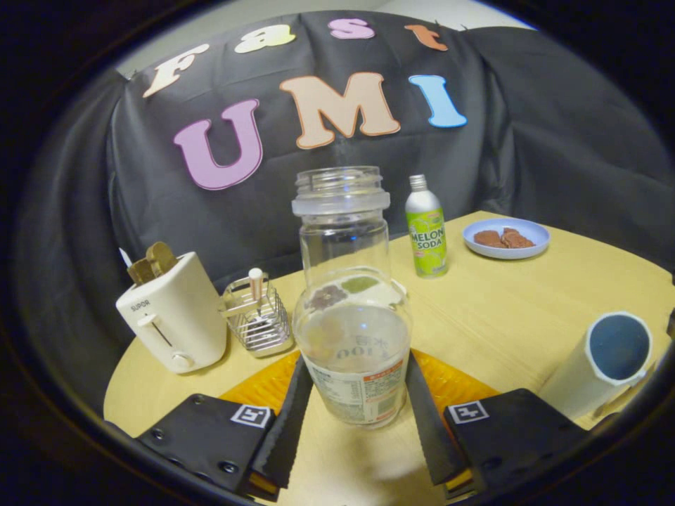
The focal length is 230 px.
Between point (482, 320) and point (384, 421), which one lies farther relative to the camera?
point (482, 320)

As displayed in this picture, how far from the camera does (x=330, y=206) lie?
0.09 metres

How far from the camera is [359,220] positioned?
8.8cm

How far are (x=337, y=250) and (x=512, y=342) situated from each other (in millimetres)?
251

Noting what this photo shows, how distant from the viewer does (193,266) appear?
12.74 inches

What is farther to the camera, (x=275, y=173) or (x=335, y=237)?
(x=275, y=173)

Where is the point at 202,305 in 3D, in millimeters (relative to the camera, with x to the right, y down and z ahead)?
(-205, 86, 297)

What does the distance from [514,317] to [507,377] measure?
107 mm

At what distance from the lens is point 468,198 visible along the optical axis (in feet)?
2.37

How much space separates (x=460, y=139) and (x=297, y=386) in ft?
3.00

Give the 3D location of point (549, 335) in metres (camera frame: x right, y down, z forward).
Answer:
(0.251, 0.112, 0.169)

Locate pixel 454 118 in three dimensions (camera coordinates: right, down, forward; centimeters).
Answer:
(40.9, -58.1, 62.8)

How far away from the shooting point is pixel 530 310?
0.727 feet

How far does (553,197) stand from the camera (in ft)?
1.94

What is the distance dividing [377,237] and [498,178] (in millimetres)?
955

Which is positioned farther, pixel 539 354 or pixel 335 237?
pixel 539 354

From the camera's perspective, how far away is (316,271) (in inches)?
3.84

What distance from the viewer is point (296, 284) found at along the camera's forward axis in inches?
19.02

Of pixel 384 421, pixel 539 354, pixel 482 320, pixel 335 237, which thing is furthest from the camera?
pixel 482 320

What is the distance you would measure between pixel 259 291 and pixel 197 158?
1.820ft

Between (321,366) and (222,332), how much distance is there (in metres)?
0.29

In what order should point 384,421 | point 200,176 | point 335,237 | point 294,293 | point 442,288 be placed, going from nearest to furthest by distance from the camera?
point 335,237, point 384,421, point 442,288, point 294,293, point 200,176

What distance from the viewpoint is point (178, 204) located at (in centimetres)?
53.9
